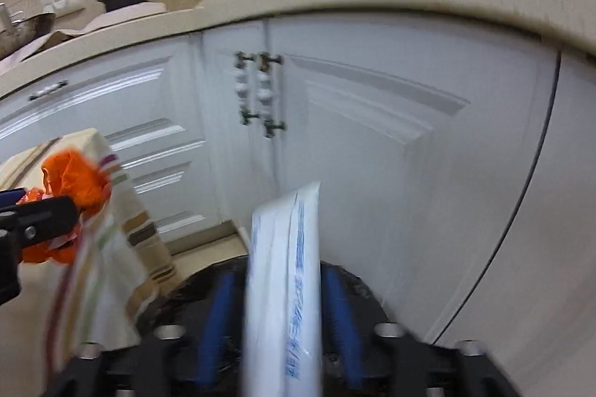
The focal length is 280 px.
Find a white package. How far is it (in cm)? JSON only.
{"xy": [283, 304], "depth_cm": 10.1}
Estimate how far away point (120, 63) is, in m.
0.553
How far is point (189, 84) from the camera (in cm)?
67.5
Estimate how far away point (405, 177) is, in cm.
21.2
